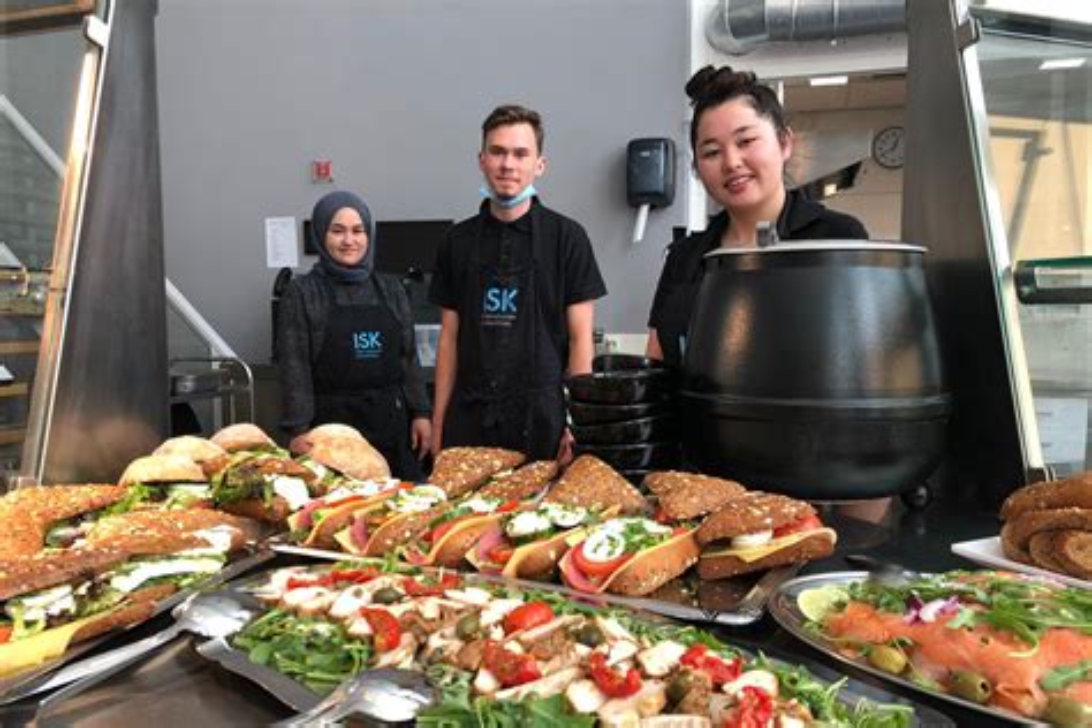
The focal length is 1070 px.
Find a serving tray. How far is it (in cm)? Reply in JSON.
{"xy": [666, 600], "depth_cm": 115.7}
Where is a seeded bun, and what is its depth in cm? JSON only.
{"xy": [770, 560], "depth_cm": 120.5}
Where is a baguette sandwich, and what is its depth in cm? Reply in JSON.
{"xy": [533, 540], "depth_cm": 128.3}
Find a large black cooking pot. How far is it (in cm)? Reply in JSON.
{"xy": [816, 369], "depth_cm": 128.6}
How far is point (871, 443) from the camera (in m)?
1.291
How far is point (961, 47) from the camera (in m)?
1.540
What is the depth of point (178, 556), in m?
1.245
